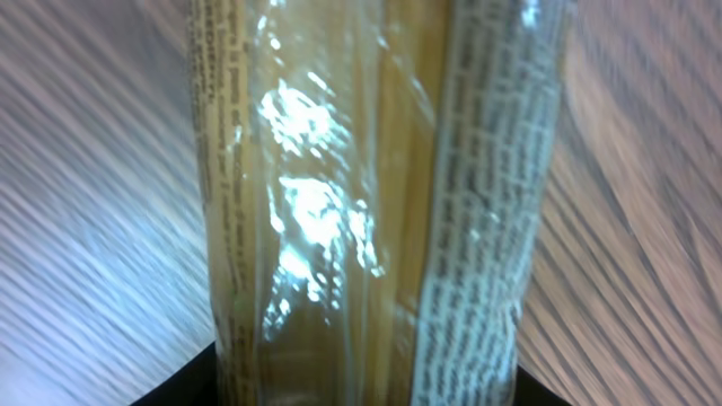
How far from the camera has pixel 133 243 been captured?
9.3 centimetres

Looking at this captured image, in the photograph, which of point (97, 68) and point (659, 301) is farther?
point (659, 301)

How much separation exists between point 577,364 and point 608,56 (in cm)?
9.0

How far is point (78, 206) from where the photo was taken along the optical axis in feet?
0.295

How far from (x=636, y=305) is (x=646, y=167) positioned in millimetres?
42

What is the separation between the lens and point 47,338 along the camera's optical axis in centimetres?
9.8

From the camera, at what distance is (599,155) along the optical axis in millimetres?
95

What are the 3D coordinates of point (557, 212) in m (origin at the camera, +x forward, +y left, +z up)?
(0.099, -0.054, -0.003)

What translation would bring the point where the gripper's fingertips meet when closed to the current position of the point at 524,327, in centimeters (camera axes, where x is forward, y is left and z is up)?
(1.3, -4.9, -0.2)

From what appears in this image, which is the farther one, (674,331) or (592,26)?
(674,331)

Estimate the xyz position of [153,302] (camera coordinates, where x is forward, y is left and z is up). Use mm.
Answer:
(98, 55, -27)

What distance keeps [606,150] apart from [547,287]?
40 millimetres

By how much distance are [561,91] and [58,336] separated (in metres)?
0.146

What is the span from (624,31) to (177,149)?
0.112 meters

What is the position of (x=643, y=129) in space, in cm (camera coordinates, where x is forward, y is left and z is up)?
(9.4, -7.5, 1.9)

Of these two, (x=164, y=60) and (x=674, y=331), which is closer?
(x=164, y=60)

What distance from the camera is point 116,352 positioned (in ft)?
0.330

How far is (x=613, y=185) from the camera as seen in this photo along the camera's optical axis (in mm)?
98

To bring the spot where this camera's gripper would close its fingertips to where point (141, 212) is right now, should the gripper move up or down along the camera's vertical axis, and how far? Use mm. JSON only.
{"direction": "up", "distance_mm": 32}

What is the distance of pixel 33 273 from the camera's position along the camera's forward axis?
93 mm

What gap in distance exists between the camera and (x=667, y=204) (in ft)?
0.329

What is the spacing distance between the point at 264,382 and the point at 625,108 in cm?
10.6

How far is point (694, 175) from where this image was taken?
0.324 ft

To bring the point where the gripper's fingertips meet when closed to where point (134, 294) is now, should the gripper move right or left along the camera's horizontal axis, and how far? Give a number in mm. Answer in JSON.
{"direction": "left", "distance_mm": 59}

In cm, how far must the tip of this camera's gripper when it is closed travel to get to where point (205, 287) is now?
4.2
